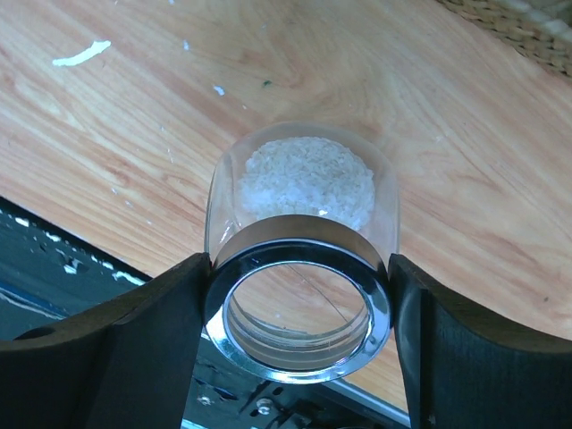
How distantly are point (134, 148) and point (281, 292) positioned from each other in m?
0.13

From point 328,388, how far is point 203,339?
0.358 ft

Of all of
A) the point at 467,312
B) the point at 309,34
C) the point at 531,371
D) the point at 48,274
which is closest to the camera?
the point at 531,371

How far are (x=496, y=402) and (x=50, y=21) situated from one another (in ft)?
0.79

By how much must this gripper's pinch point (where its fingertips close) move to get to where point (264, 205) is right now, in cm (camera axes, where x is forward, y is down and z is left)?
(0.6, -2.2, 1.4)

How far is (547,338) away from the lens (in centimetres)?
6.8

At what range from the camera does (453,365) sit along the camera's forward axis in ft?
0.26

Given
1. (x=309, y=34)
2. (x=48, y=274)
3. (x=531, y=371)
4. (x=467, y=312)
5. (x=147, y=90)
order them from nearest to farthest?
(x=531, y=371) < (x=467, y=312) < (x=309, y=34) < (x=147, y=90) < (x=48, y=274)

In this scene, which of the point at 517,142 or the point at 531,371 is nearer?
the point at 531,371

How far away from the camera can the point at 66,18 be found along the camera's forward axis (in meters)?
0.20

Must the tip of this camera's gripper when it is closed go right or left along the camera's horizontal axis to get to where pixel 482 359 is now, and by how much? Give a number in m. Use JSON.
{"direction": "right", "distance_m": 0.029}

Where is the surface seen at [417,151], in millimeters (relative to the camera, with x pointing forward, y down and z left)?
(212, -36, -75)

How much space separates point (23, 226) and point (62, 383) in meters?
0.24

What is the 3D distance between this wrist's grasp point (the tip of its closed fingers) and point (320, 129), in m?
0.09

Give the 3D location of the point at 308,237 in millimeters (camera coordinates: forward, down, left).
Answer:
(120, 7, -7)

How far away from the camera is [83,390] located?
7.1cm

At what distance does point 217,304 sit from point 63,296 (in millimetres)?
206

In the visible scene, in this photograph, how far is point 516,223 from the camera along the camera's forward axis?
22.7 cm

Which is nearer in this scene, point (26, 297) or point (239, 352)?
point (239, 352)

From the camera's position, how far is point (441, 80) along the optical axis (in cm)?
19.3

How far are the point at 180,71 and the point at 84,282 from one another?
0.548 feet

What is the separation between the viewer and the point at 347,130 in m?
0.21

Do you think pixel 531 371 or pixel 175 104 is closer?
pixel 531 371

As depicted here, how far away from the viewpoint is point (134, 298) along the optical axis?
0.10 meters

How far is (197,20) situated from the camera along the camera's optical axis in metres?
0.19

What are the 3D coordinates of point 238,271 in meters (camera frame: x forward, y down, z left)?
(0.127, 0.018, 0.015)

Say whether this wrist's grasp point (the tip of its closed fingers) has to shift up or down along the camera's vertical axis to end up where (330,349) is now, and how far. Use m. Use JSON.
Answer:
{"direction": "down", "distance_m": 0.032}
